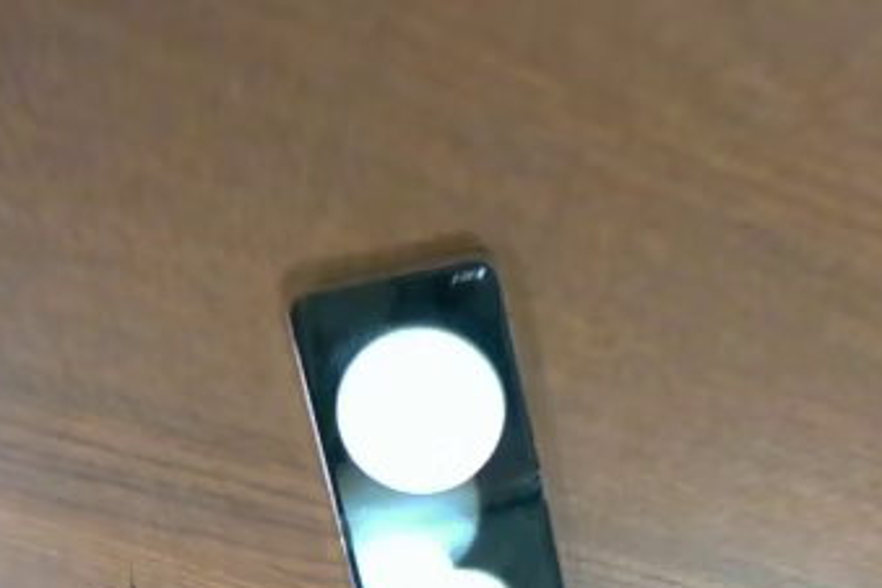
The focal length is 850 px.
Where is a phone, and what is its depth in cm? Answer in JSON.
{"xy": [404, 336], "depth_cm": 30.8}
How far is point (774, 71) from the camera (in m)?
0.329
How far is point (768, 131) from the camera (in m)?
0.330
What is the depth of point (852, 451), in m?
0.338
